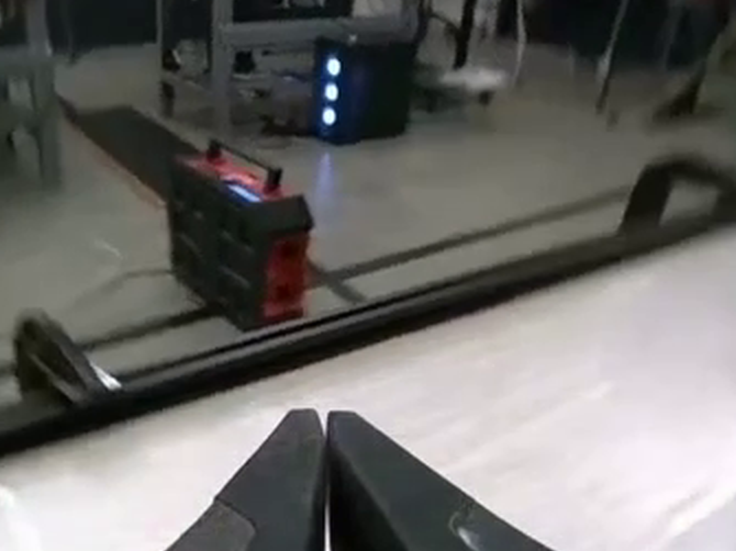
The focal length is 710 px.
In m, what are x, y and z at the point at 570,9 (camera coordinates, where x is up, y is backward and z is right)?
(1.674, -4.864, 1.245)

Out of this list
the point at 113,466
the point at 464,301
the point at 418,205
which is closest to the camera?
the point at 113,466

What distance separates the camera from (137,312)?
1.95 m

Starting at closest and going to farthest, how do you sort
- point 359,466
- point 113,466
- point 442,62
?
1. point 359,466
2. point 113,466
3. point 442,62

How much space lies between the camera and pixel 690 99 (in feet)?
15.42

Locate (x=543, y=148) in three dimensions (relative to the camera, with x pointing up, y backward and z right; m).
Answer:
(0.648, -3.898, 0.880)

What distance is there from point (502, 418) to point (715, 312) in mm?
216

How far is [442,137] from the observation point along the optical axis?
3937 mm

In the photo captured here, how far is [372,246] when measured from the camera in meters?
2.60

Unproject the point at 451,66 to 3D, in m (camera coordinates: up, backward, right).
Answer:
(1.229, -4.430, 0.468)

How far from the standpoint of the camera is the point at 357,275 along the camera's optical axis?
2.39 m

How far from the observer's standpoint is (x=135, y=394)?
0.34m

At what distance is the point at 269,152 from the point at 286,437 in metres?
3.46

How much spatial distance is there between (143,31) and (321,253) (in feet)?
8.97

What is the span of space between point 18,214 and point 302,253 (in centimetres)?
129.3

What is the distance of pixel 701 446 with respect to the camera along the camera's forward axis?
0.38 meters

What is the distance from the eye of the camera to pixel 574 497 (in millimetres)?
333

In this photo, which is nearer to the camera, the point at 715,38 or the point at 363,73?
the point at 363,73

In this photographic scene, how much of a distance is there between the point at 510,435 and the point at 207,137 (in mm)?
3273

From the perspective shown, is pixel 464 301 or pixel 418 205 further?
pixel 418 205

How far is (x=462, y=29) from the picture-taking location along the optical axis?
448.4cm

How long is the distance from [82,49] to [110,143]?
139.4cm

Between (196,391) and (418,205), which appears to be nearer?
(196,391)
